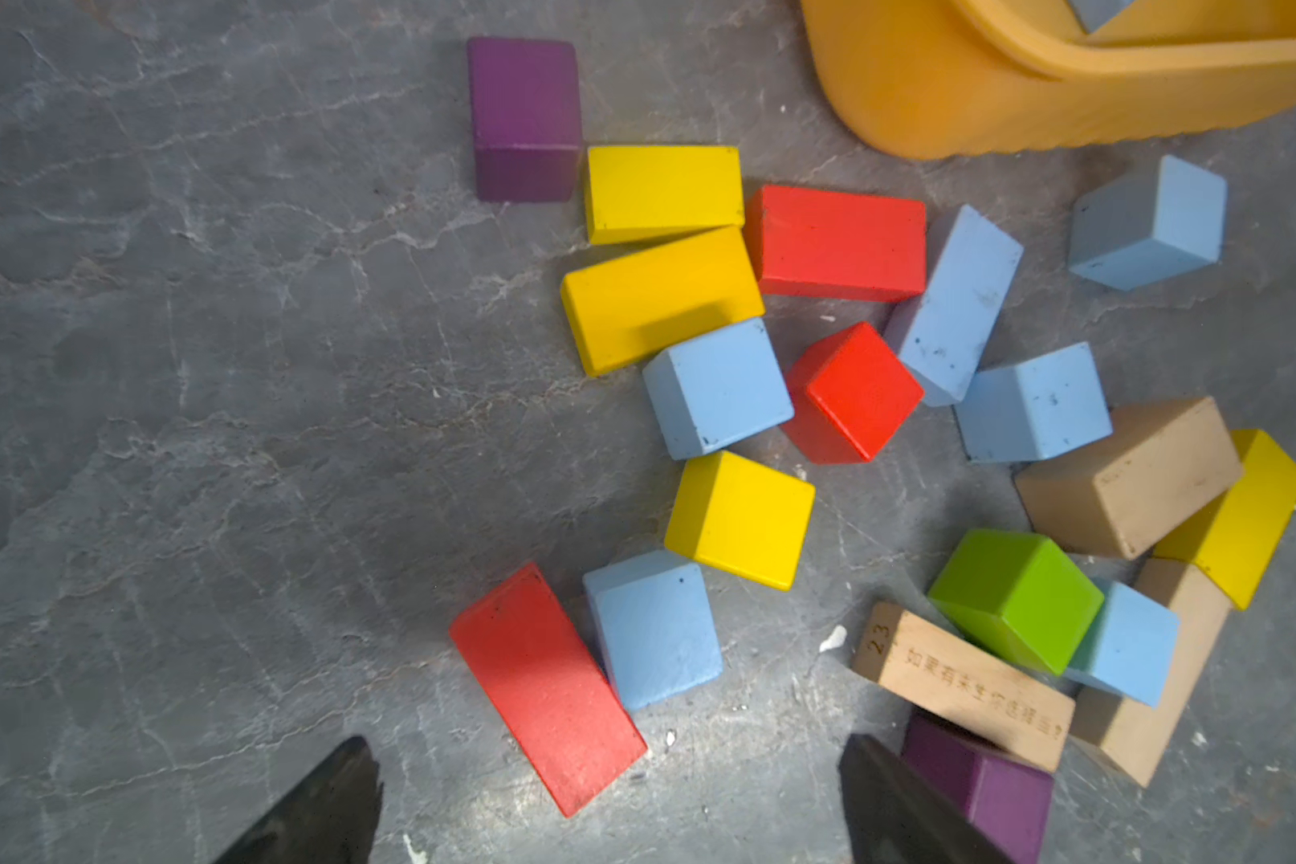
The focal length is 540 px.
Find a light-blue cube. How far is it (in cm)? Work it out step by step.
Pixel: (657, 635)
Endpoints: (599, 644), (711, 610)
Span in pixels = √((711 - 599)² + (644 - 610)²) = 117 px
Real span ≈ 3.1 cm
Distance = focal length × real span / span in pixels = 540 × 3.1 / 117 = 14.3 cm
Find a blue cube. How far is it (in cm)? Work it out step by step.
Pixel: (1032, 411)
Endpoints: (1017, 363), (1045, 458)
Span in pixels = √((1045 - 1017)² + (458 - 363)²) = 99 px
Real span ≈ 3.0 cm
Distance = focal length × real span / span in pixels = 540 × 3.0 / 99 = 16.4 cm
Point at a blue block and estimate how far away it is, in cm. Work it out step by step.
Pixel: (1150, 221)
Endpoints: (1131, 172), (1164, 278)
Span in pixels = √((1164 - 1131)² + (278 - 172)²) = 111 px
Real span ≈ 3.9 cm
Distance = focal length × real span / span in pixels = 540 × 3.9 / 111 = 19.0 cm
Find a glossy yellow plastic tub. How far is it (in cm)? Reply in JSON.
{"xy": [957, 57], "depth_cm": 14.4}
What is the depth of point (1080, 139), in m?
0.195
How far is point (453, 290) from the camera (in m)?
0.167
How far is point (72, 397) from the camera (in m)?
0.146
